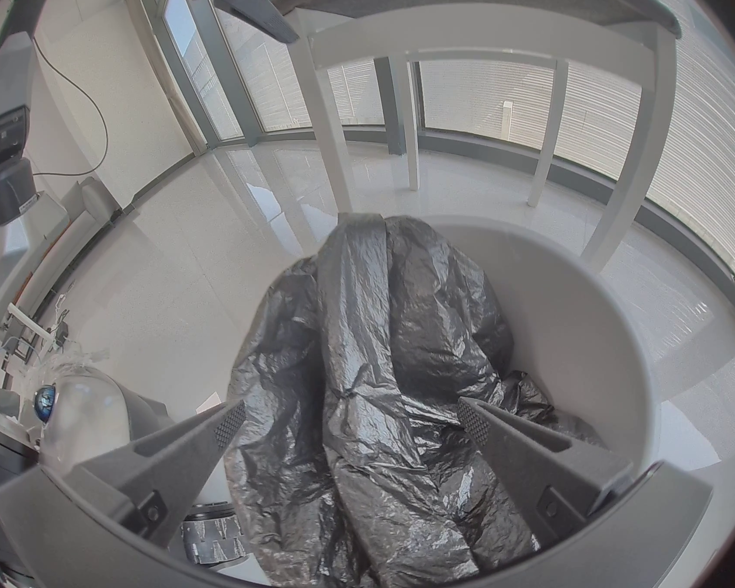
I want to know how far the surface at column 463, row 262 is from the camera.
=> 15 centimeters
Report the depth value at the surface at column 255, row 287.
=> 49 centimeters
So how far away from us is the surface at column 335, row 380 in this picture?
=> 11 centimeters
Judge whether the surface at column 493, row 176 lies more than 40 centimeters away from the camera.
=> yes
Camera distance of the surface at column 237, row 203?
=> 83 centimeters
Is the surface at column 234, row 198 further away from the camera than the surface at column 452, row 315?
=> yes
